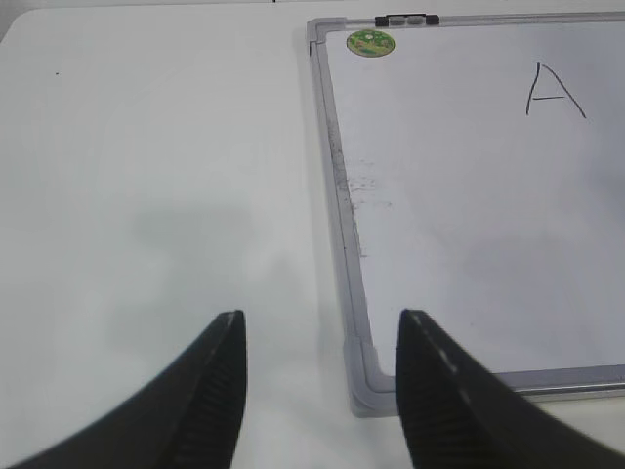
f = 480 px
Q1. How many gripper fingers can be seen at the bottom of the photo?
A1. There are two gripper fingers.

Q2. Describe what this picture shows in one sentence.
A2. A grey-framed whiteboard with a letter A written on it lies on a white surface, with the dark fingers of a gripper in the foreground.

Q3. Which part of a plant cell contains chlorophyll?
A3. The chloroplasts

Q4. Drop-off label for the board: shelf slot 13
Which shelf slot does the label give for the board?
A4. The label gives shelf slot 13.

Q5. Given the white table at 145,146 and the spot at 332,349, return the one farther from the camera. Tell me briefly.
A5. The white table at 145,146, by depth.

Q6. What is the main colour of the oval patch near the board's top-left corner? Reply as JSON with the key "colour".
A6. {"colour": "green"}

